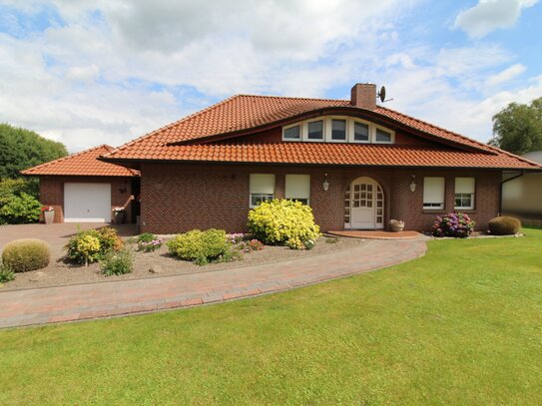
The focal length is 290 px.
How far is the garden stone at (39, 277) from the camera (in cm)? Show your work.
Opposite edges: (29, 279), (47, 275)
Physical span ~ 43.4 cm
Span in the image = sqrt((47 - 29)**2 + (279 - 275)**2) = 18 px
Depth = focal length * physical span / span in the image = 290 * 43.4 / 18 = 699.2 cm
